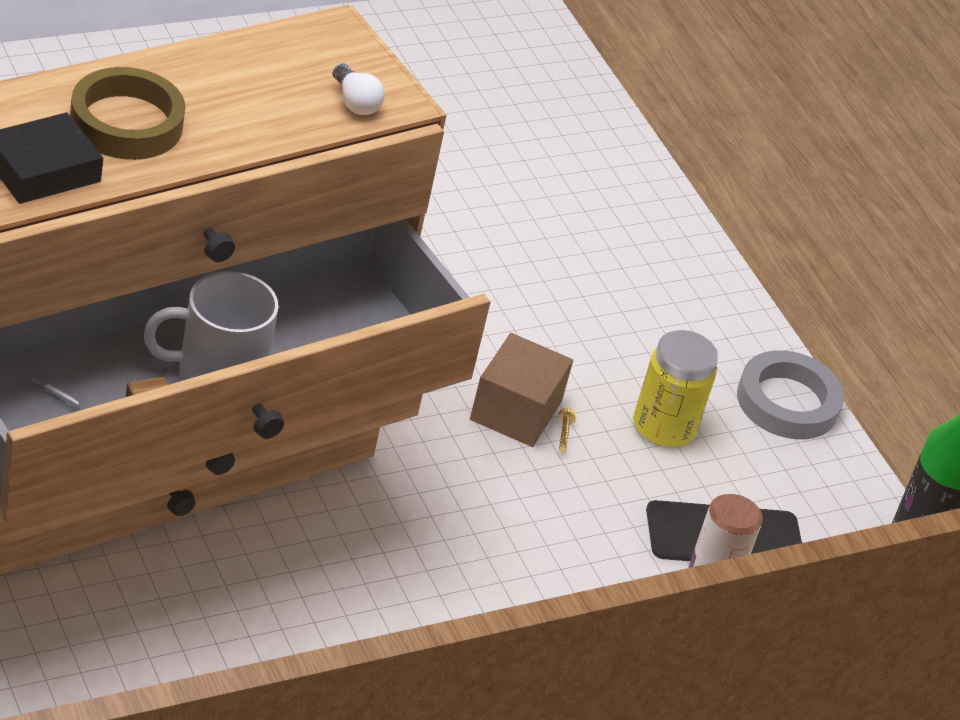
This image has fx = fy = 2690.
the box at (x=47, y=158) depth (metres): 2.3
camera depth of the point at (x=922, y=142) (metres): 4.4
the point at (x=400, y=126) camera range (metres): 2.4
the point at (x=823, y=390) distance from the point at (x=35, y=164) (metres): 1.0
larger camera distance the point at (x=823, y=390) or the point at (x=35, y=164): point at (x=823, y=390)
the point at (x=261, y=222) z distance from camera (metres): 2.4
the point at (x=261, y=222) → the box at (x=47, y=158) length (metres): 0.2
